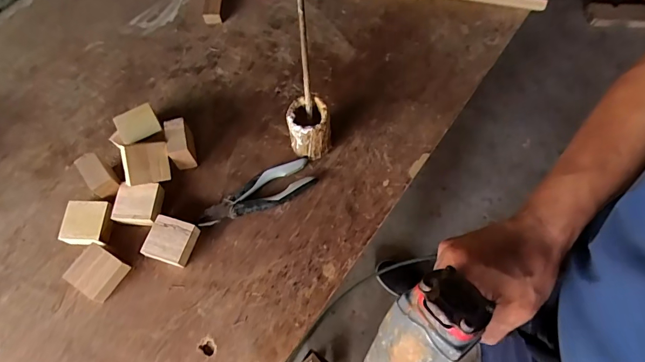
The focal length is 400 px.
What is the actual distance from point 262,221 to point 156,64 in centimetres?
35.6

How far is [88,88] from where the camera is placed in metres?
0.694

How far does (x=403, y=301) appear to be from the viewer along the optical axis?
0.293 metres

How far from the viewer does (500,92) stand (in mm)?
1332

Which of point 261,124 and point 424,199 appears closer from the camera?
point 261,124

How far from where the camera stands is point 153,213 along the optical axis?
58.8cm

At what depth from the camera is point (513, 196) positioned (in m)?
1.353

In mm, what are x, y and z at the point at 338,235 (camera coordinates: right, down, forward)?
(24, 82, 601)

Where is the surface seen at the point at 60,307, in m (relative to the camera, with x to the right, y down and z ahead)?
(-0.371, 0.179, 0.558)

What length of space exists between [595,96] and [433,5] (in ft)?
3.111

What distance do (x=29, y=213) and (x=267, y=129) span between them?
0.394 metres

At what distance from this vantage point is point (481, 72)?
69.9cm

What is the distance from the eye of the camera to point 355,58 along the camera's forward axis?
714mm

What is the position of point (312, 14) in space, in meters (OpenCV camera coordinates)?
(-0.019, -0.310, 0.730)

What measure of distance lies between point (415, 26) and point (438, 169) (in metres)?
0.697

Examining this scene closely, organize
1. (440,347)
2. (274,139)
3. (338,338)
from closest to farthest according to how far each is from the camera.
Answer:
(440,347), (274,139), (338,338)

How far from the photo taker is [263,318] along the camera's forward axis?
553mm

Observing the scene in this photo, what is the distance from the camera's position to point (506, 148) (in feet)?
4.507

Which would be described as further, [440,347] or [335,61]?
[335,61]

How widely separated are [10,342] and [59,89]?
0.422 metres

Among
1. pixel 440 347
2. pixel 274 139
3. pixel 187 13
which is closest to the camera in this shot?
pixel 440 347

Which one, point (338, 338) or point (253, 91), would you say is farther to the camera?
point (338, 338)

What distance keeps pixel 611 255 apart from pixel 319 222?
0.386 metres
